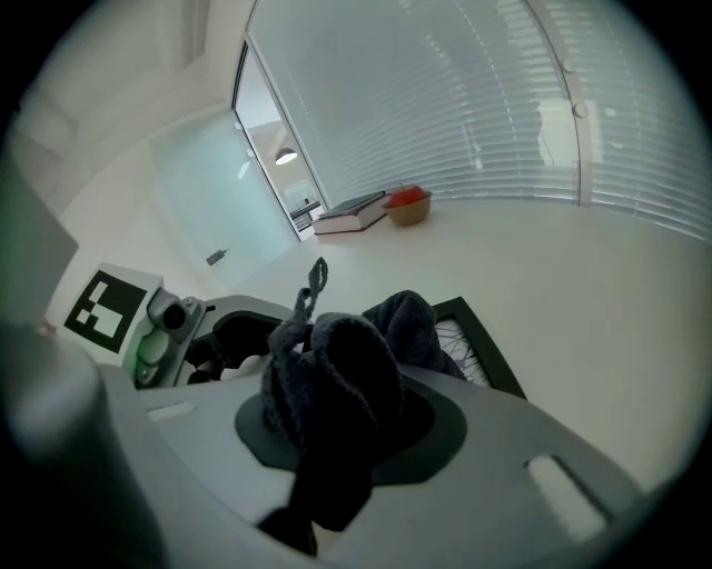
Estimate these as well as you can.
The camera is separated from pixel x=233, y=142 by 114.3 cm.
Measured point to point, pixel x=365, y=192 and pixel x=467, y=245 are 59.9 cm apart.
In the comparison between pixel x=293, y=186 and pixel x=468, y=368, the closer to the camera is pixel x=468, y=368.
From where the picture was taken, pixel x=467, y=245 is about 22.2 cm away.
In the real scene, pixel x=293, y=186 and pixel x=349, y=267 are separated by 244.8 cm, point to point.
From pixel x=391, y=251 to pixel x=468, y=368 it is 22.5 cm.
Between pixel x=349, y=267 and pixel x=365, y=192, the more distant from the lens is pixel x=365, y=192.
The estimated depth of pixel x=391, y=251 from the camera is 29.0 cm.
